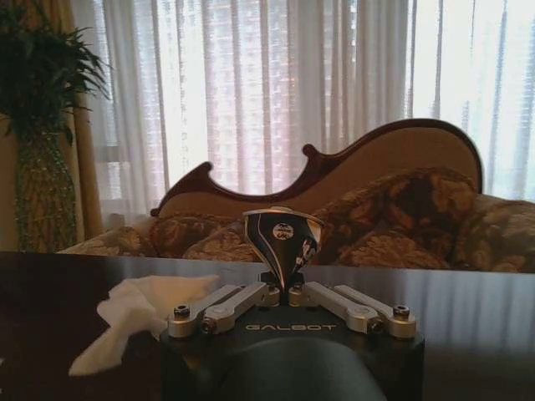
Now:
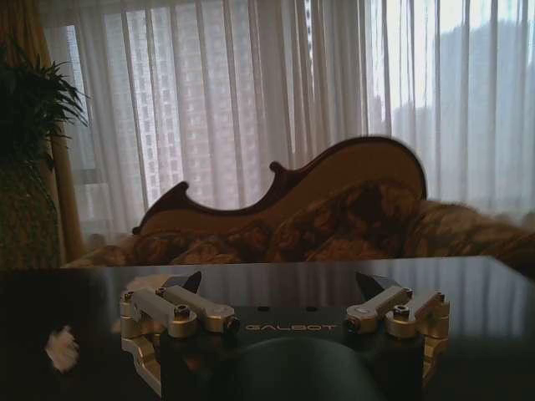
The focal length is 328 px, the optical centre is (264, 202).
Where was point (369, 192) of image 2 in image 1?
[418, 183]
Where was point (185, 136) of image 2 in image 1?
[212, 114]
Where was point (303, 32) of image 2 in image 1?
[346, 1]
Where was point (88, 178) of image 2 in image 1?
[109, 155]
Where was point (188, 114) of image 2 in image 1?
[215, 90]
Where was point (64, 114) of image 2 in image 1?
[86, 85]
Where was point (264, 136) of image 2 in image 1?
[296, 117]
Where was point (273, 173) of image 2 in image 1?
[306, 157]
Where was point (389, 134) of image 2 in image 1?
[437, 120]
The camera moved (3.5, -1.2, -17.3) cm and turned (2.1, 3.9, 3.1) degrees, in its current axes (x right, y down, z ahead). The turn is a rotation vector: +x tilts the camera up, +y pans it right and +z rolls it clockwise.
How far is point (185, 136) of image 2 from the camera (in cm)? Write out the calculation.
Match in image 1: (212, 114)
Lens distortion: small
Corrected for the turn = (212, 114) rotated by (-2.1, -3.9, -3.1) degrees = (185, 129)
Disparity in y = 129 - 136 = -7 px, too small to triangulate
Depth: about 247.6 cm
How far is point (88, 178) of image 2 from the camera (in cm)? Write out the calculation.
Match in image 1: (109, 155)
Lens distortion: small
Corrected for the turn = (109, 155) rotated by (-2.1, -3.9, -3.1) degrees = (79, 175)
Disparity in x = 79 - 88 = -9 px, too small to triangulate
Depth: about 261.9 cm
